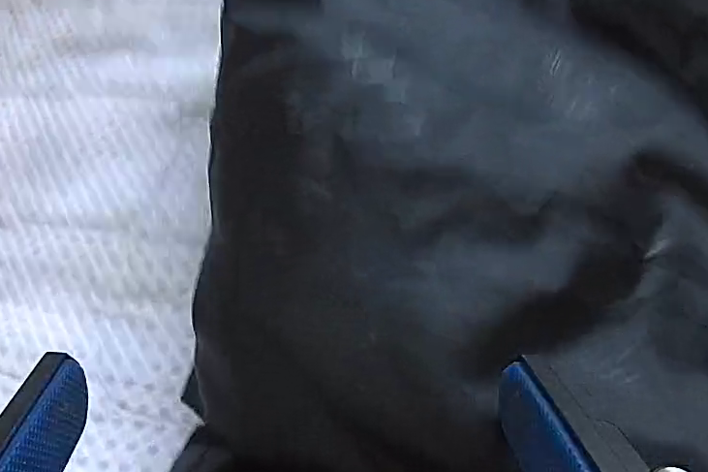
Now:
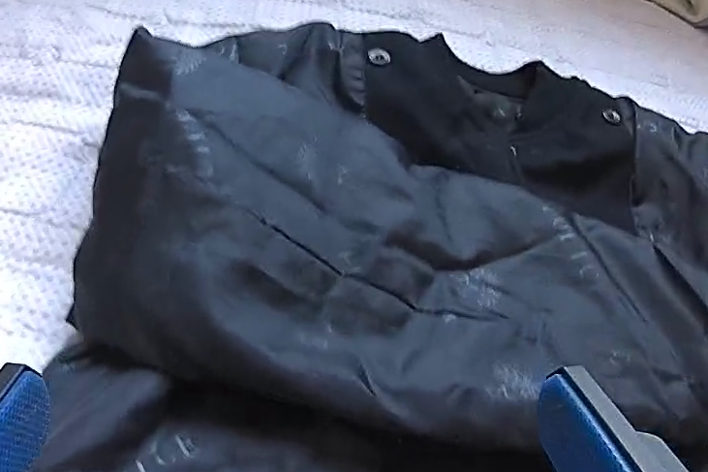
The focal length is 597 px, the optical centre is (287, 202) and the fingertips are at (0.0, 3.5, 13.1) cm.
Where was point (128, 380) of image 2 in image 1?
out of view
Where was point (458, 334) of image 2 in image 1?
out of view
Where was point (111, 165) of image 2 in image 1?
[238, 135]
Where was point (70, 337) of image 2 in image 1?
[192, 428]
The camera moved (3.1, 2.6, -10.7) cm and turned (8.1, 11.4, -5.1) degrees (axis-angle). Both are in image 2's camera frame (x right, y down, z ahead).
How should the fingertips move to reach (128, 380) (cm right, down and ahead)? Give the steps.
In image 1: out of view, so can't triangulate
Estimated depth ~ 22.4 cm
Right of the camera ~ -6.3 cm
Down from the camera ~ 7.1 cm
From the fingertips = (right, down, depth) - fingertips = (-6.3, 7.1, 22.4) - (0.0, 3.5, 13.1) = (-6.3, 3.6, 9.3) cm
Between the fingers? no
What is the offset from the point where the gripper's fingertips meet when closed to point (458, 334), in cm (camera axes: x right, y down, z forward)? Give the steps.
In image 1: out of view, so can't triangulate
Estimated depth ~ 25.8 cm
Right of the camera ~ 7.8 cm
Down from the camera ~ 6.0 cm
From the fingertips = (right, down, depth) - fingertips = (7.8, 6.0, 25.8) - (0.0, 3.5, 13.1) = (7.8, 2.5, 12.7) cm
Between the fingers? no
